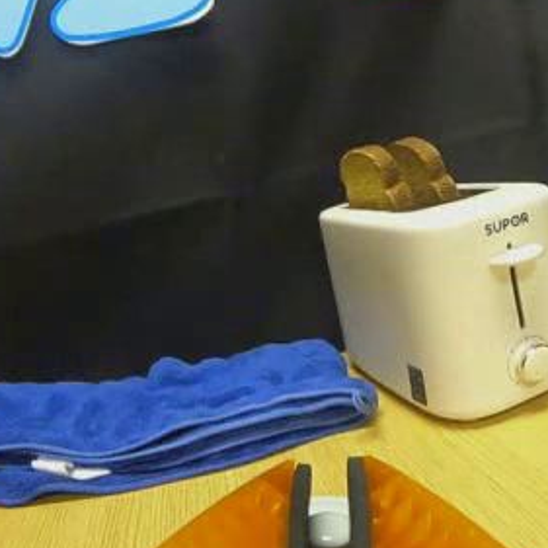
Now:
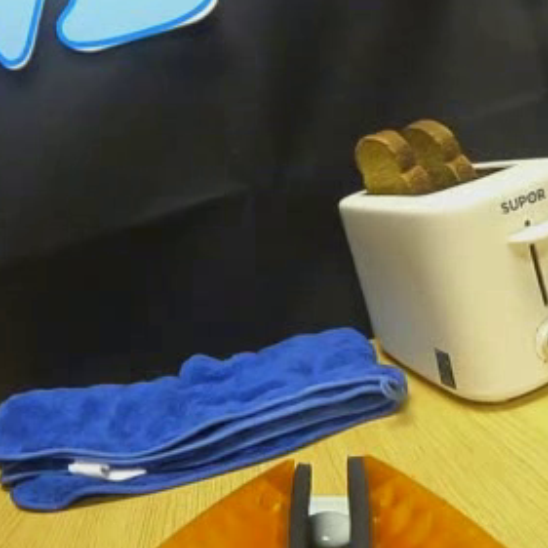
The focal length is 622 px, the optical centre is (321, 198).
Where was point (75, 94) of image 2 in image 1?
[63, 87]
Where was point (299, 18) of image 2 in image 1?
[293, 27]
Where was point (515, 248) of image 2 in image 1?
[495, 270]
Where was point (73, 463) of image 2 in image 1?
[36, 459]
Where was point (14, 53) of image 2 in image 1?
[5, 41]
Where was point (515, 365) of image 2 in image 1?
[487, 385]
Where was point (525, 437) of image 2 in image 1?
[494, 456]
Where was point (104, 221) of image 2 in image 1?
[81, 217]
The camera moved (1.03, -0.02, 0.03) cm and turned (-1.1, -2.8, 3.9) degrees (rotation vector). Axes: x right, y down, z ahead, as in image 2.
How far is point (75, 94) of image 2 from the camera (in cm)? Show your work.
Same point in image 1: (63, 87)
Lens distortion: too large to triangulate
Depth by eye ≈ 56.7 cm
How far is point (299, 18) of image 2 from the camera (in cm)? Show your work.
Same point in image 1: (293, 27)
Lens distortion: too large to triangulate
Depth by eye ≈ 61.5 cm
